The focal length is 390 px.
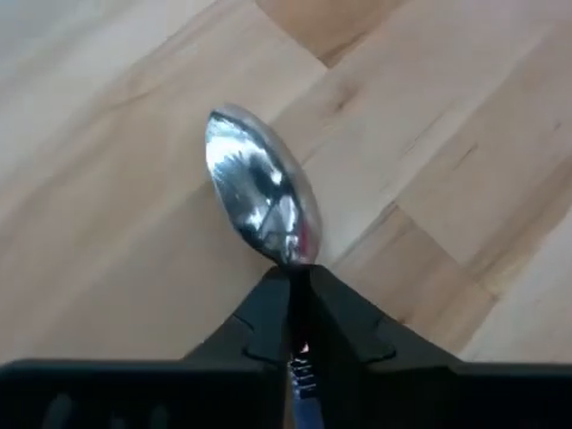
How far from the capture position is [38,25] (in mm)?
103

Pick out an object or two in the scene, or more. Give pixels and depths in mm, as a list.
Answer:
- wooden table [58,142]: 98 mm
- silver spoon [262,204]: 95 mm

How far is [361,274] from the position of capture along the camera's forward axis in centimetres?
10.0

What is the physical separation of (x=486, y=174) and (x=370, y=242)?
0.040m

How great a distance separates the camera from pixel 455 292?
0.337ft

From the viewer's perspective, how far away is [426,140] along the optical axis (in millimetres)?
110

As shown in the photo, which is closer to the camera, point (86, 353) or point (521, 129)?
point (86, 353)

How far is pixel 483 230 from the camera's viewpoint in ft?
0.351

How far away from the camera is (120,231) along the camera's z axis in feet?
0.312

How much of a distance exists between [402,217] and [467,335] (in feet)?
0.112

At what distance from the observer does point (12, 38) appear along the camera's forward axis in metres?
0.101

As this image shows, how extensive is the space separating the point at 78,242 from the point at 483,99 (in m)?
0.118

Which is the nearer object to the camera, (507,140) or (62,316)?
(62,316)

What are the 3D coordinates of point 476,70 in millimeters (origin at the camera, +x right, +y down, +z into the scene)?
(56, -42, 117)

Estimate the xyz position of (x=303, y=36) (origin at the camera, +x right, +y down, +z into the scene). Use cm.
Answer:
(0.5, -5.1, 11.2)

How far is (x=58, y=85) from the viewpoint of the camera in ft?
0.330

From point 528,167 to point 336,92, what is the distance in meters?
0.058
